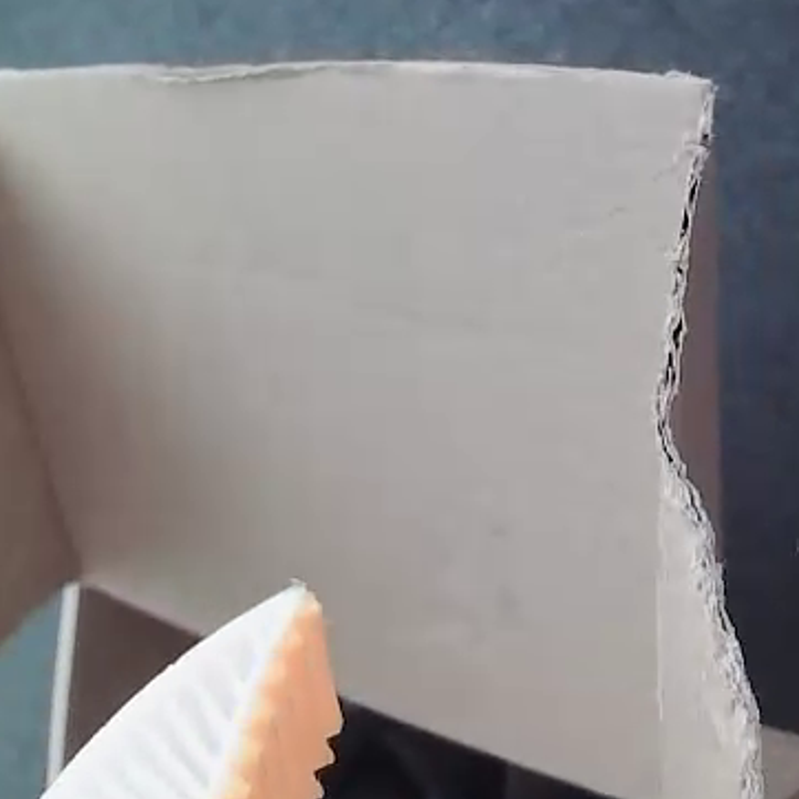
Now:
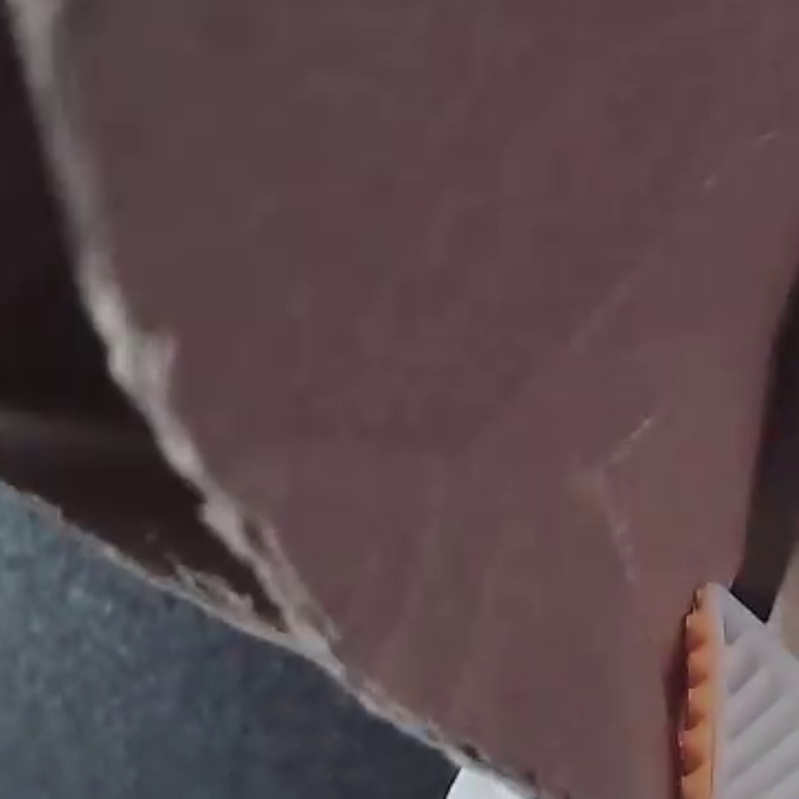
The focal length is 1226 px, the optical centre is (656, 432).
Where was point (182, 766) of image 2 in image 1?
out of view
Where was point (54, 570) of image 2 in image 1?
out of view
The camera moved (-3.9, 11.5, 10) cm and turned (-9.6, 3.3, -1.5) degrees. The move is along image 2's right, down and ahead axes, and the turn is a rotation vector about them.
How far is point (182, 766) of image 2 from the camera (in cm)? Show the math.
Same point in image 1: out of view, so can't triangulate
Depth ≈ 25.7 cm
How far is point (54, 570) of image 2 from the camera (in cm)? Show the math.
Same point in image 1: out of view, so can't triangulate
Depth ≈ 26.8 cm
